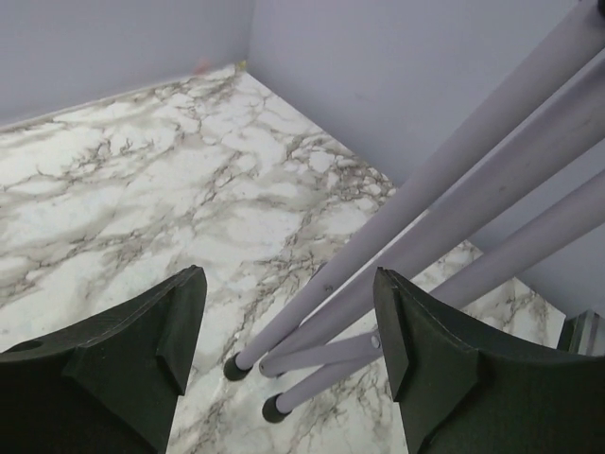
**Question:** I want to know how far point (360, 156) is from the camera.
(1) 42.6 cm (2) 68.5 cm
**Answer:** (2) 68.5 cm

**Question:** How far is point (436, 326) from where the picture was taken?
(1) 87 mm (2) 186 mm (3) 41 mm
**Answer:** (1) 87 mm

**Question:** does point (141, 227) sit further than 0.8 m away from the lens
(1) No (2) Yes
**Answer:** (1) No

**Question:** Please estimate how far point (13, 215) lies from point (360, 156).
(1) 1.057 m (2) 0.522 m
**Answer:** (2) 0.522 m

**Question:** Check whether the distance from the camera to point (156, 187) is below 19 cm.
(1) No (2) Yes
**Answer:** (1) No

